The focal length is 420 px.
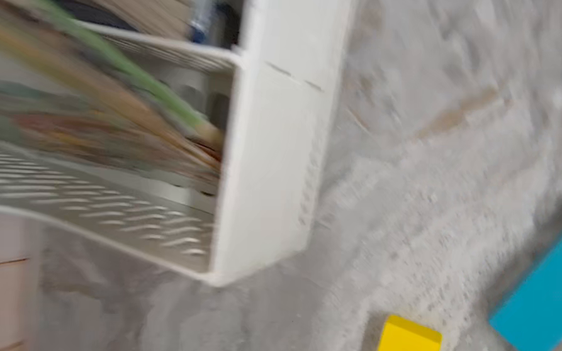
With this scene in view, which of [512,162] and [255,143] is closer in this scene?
[255,143]

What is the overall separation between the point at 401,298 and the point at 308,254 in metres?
0.06

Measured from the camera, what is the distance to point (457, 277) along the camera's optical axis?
0.683ft

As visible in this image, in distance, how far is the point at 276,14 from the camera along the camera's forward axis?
16.3 cm

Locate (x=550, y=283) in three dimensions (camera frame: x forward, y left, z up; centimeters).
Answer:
(17.5, -12.5, -4.7)

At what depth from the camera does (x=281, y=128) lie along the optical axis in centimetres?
18.4

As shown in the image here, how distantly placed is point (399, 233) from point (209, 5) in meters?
0.15

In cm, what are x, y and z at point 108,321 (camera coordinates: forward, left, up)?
(31.9, 12.0, -9.9)

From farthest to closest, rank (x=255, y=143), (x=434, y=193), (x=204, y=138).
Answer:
1. (x=434, y=193)
2. (x=204, y=138)
3. (x=255, y=143)

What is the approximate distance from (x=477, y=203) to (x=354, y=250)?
0.236ft

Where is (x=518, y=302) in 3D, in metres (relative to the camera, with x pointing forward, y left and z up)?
(0.182, -0.113, -0.057)

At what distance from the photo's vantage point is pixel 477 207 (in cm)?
20.4

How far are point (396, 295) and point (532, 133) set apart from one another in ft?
0.35

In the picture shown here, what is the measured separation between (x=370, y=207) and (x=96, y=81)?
0.14 metres

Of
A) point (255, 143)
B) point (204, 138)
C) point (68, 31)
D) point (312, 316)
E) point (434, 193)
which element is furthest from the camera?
point (312, 316)

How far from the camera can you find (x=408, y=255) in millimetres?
220

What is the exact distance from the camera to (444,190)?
211 millimetres

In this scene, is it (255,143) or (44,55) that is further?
(255,143)

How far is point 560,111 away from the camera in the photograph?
0.612ft

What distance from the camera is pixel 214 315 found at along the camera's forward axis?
0.28 m

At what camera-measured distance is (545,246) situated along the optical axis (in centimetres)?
18.9

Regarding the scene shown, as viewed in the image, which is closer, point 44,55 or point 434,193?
point 44,55
